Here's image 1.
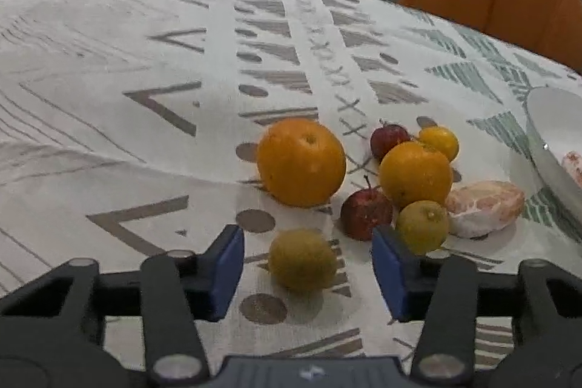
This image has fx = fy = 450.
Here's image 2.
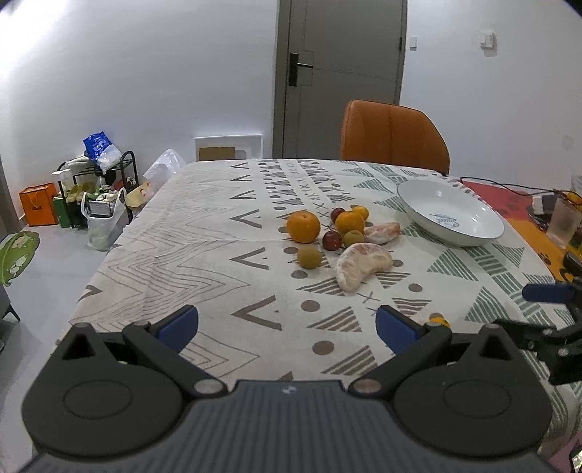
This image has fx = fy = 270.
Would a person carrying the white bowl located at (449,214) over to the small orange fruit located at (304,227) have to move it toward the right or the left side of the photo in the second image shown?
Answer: left
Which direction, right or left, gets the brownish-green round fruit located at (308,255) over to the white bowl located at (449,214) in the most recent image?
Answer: right
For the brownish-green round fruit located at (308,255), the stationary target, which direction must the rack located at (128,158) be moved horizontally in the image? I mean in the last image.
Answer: right
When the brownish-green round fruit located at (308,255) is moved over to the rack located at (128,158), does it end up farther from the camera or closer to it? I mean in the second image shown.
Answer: farther
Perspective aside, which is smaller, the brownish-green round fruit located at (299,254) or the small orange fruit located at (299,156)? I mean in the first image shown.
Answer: the brownish-green round fruit
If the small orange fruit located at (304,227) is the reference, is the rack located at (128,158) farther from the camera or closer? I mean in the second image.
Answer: farther
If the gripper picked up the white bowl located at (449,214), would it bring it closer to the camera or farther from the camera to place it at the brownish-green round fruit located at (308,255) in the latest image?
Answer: closer
